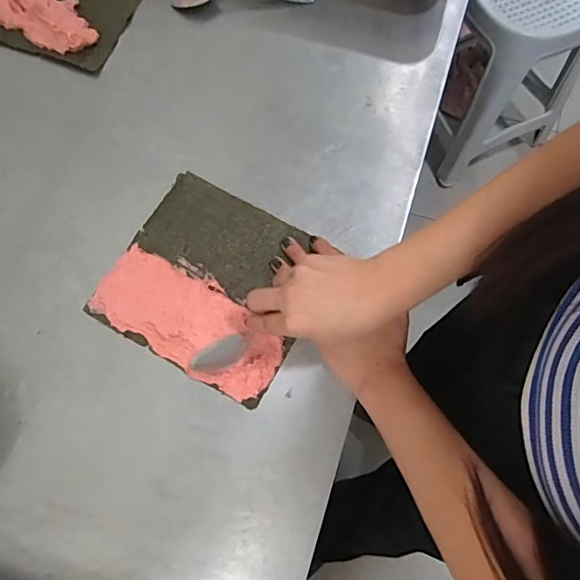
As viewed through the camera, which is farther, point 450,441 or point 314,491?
point 314,491

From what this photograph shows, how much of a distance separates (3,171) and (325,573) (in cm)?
106.6

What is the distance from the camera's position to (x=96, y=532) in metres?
0.411

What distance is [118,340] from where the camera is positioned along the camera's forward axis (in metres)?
0.463

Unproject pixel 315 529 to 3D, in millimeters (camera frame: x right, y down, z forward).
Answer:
(21, 201, 414)

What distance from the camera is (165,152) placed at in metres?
0.516

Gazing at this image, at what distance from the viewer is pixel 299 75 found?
55.3 cm

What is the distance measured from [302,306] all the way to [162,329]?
0.521 ft

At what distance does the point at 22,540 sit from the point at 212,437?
0.179 m

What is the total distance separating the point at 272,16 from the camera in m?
0.573

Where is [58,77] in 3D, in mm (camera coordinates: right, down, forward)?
(-269, -247, 551)

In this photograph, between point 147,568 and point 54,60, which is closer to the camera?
point 147,568

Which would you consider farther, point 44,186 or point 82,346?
point 44,186

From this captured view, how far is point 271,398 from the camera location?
1.466 ft

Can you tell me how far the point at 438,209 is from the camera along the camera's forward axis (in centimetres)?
136.8

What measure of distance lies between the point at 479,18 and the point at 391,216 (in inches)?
31.56

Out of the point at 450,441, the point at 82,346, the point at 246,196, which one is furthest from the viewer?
the point at 246,196

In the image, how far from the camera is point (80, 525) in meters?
0.413

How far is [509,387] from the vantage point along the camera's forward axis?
0.357m

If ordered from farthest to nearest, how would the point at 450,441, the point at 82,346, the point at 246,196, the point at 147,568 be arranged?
1. the point at 246,196
2. the point at 82,346
3. the point at 147,568
4. the point at 450,441

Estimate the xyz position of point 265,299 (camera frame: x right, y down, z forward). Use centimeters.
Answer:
(-2.1, 0.8, 40.1)

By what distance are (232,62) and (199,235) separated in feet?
0.711

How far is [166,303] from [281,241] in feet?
0.423
